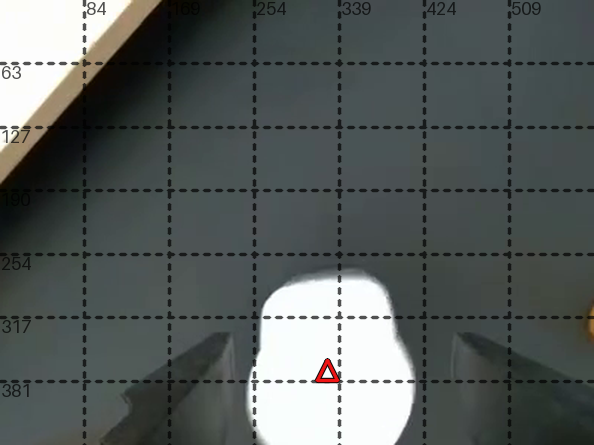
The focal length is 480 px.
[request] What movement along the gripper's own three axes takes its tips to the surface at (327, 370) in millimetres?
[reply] Reaching the surface at (327, 370) means the fingers travel 2 millimeters to the left, 9 millimeters down and 8 millimeters forward.
